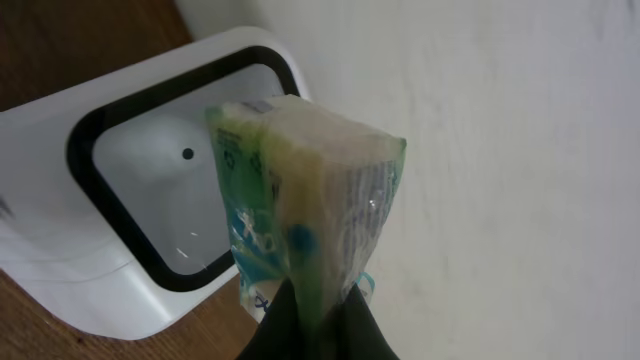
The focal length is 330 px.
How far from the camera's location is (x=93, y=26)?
6.35 inches

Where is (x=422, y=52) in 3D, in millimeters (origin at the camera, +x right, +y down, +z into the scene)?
(50, -60, 153)

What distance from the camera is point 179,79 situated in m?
0.12

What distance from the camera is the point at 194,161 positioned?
5.10 inches

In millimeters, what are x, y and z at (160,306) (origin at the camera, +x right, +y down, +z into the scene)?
(-60, 49, 123)

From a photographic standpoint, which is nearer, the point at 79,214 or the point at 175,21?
the point at 79,214

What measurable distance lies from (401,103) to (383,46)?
0.101 ft

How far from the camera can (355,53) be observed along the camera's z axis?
16.8 centimetres

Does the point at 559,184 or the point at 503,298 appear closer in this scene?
the point at 559,184

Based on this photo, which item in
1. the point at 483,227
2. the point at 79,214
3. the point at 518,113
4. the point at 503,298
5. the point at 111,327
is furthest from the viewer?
the point at 503,298

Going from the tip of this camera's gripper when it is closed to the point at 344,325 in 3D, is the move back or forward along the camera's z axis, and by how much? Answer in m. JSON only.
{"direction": "back", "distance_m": 0.026}

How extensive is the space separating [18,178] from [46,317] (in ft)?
0.29

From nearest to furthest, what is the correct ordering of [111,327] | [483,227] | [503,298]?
[111,327], [483,227], [503,298]

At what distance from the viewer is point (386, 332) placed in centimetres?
31.3

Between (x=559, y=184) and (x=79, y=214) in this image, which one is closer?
(x=79, y=214)

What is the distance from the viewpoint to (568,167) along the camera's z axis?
0.15 m

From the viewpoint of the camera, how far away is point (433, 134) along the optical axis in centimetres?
17.4

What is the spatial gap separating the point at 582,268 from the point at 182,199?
0.21 m

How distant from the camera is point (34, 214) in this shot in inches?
3.90

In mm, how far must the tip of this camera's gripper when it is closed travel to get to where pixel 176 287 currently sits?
62

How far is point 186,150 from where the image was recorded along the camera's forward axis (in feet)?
0.43

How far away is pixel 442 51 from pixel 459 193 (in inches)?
3.21

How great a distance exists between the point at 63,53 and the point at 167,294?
12.3 centimetres

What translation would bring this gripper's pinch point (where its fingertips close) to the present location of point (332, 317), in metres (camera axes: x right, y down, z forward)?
(0.004, -0.001, -0.017)

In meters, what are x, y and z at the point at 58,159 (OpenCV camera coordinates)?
(-0.078, -0.006, 0.097)

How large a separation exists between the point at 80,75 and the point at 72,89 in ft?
0.24

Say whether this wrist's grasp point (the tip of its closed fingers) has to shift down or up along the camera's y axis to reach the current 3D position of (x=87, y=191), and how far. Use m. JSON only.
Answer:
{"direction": "up", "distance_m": 0.031}
